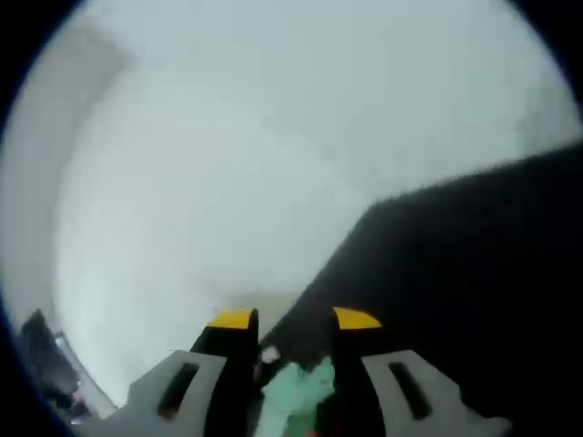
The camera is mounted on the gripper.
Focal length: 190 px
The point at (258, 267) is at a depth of 49 cm.
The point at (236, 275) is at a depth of 49 cm.
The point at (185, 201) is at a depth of 50 cm.
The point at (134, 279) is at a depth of 51 cm.
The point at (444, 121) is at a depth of 14 cm.
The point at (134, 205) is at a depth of 51 cm.
